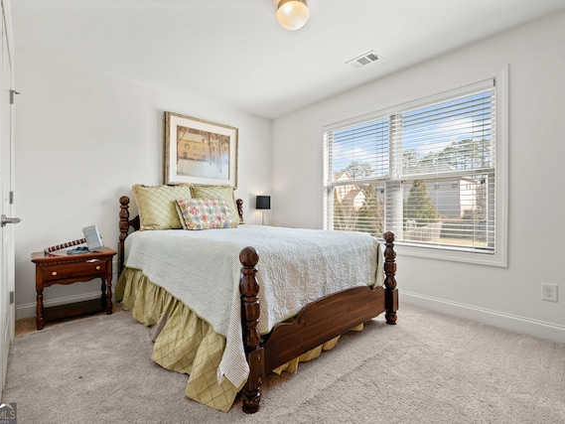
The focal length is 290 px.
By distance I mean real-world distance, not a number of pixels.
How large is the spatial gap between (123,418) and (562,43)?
368 cm

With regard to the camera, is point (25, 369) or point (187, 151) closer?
point (25, 369)

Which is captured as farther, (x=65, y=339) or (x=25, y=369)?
(x=65, y=339)

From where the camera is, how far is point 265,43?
8.35 feet

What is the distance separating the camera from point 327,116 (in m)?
3.85

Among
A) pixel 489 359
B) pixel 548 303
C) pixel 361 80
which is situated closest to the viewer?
pixel 489 359

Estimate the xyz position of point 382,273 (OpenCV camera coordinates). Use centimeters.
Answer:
(83, 51, 246)

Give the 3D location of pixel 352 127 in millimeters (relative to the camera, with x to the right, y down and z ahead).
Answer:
(859, -1051, 3646)

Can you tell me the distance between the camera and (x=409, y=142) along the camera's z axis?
10.3 feet

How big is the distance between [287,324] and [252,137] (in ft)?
10.8

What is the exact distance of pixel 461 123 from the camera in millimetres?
2761

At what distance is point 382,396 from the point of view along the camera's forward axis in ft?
5.06

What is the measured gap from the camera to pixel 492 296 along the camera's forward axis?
8.37 ft

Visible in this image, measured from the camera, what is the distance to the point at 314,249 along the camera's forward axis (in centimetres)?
192

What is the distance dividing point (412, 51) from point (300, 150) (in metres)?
1.86

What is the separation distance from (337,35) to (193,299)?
2.37 metres

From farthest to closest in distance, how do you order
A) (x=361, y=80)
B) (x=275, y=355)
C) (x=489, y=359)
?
(x=361, y=80), (x=489, y=359), (x=275, y=355)

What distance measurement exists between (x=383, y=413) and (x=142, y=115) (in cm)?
349

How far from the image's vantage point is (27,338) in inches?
82.3

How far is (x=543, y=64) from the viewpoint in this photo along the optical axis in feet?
7.57

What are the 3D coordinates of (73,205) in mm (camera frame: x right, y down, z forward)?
(-2083, -70, 2808)

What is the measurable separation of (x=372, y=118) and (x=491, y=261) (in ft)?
6.14
